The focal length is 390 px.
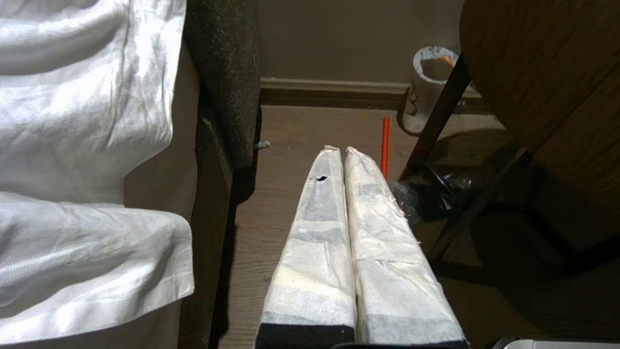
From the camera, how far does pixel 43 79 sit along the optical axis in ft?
0.647

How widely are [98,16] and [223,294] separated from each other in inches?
22.56

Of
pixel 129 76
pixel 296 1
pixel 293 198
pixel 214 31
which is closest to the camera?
pixel 129 76

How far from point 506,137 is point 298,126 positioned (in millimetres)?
478

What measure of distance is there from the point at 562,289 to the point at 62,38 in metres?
0.844

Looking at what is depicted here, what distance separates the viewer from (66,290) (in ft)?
0.628

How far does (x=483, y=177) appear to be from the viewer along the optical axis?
0.829 metres

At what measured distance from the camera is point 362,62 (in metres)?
0.821

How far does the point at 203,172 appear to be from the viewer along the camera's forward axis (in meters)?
0.501

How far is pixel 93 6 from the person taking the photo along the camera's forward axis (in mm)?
236

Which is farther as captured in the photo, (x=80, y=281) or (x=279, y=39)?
(x=279, y=39)

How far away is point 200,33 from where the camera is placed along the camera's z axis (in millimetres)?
411

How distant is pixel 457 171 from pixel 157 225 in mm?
748

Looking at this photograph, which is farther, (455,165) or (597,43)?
(455,165)

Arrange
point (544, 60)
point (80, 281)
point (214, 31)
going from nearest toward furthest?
point (80, 281)
point (544, 60)
point (214, 31)

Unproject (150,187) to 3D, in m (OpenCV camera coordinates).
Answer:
(-0.137, 0.011, 0.334)

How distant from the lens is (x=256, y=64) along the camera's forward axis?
2.326 ft

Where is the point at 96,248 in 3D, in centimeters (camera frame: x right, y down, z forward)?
(-10.5, 3.7, 18.9)

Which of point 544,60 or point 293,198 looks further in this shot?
point 293,198

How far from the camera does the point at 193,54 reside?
0.442m

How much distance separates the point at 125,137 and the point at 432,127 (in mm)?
582

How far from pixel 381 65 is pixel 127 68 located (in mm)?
664

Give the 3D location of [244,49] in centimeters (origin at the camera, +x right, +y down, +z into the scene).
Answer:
(-9.8, -19.1, 59.3)
